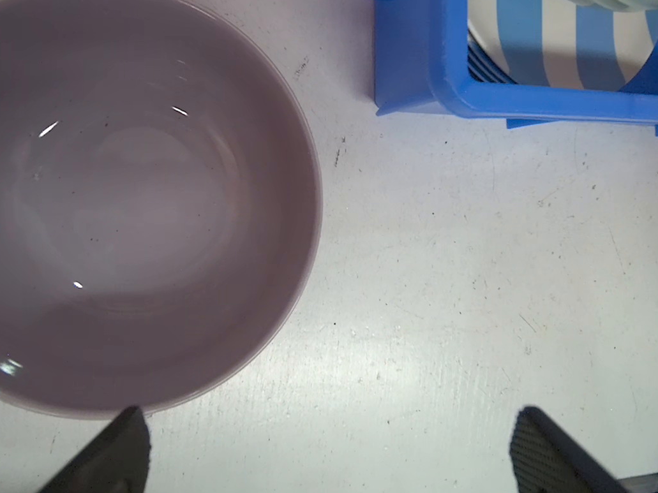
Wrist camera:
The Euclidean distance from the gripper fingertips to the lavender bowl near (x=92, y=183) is 18 centimetres.
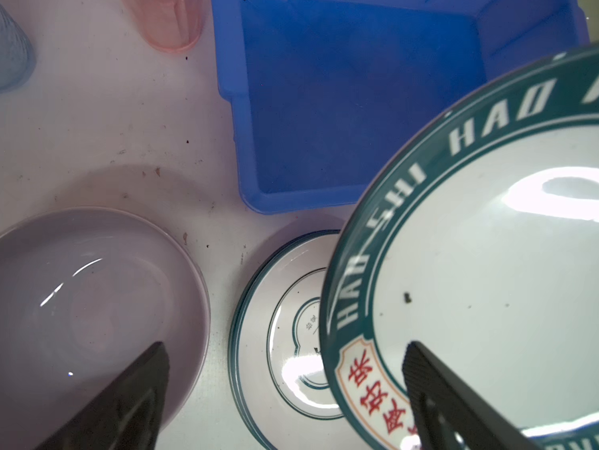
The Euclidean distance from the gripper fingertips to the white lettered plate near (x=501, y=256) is 11 centimetres.
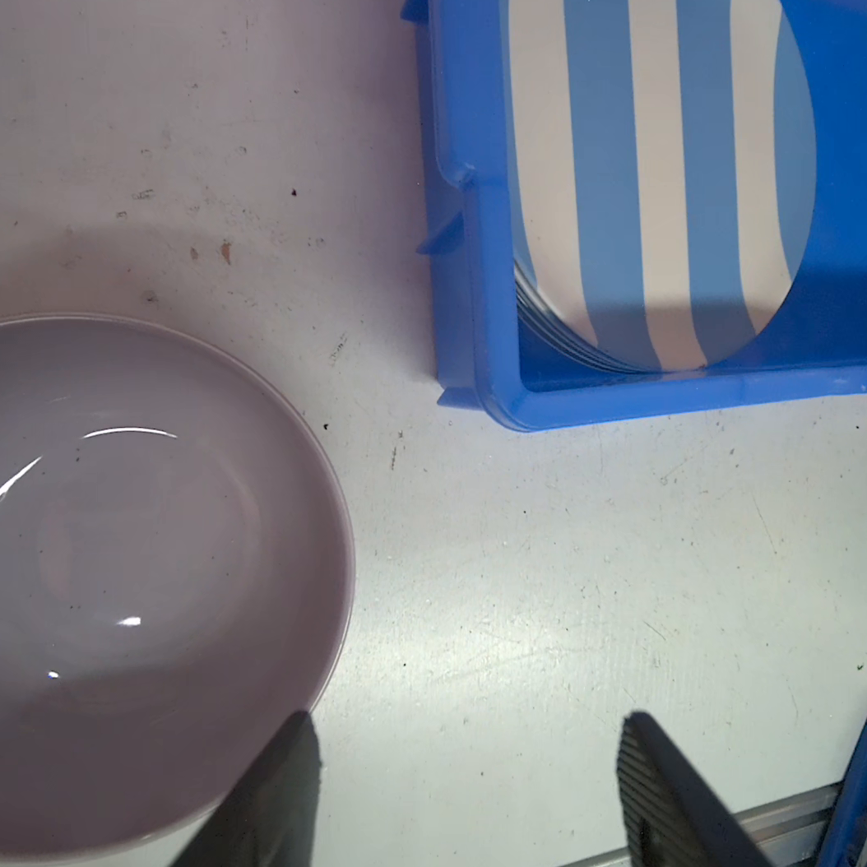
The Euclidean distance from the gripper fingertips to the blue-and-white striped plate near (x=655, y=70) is 28 centimetres.
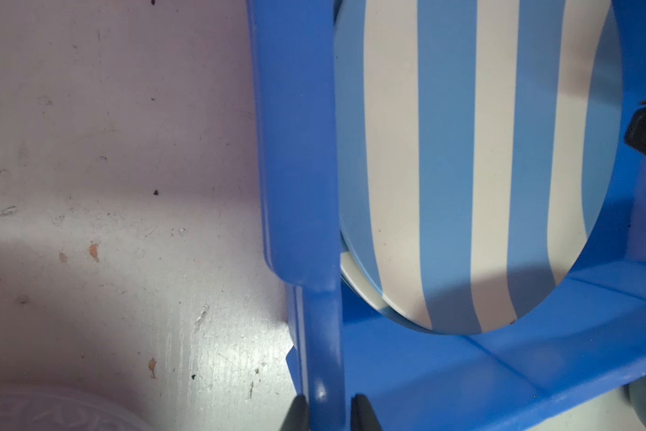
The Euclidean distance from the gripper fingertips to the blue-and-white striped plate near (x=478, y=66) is 16 centimetres.
